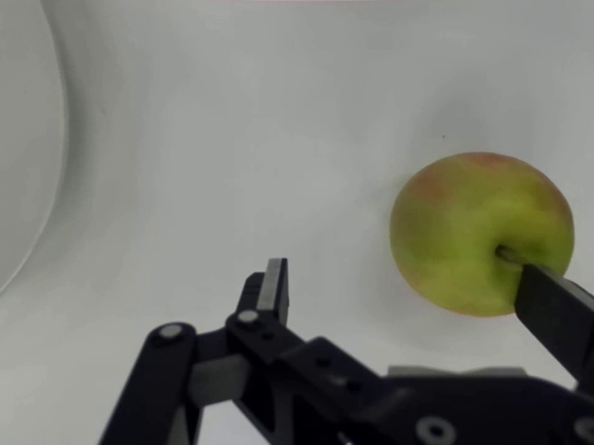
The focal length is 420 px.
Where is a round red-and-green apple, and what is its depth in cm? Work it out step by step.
Position in the image: (481, 207)
Edges: (429, 165), (518, 282)
Span in pixels = sqrt((518 - 429)^2 + (282 - 165)^2) = 147 px
Actual span ≈ 5.9 cm
Depth = focal length * actual span / span in pixels = 420 * 5.9 / 147 = 16.9 cm
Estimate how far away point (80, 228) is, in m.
0.220
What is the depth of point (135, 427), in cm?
7.7
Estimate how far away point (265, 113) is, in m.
0.207
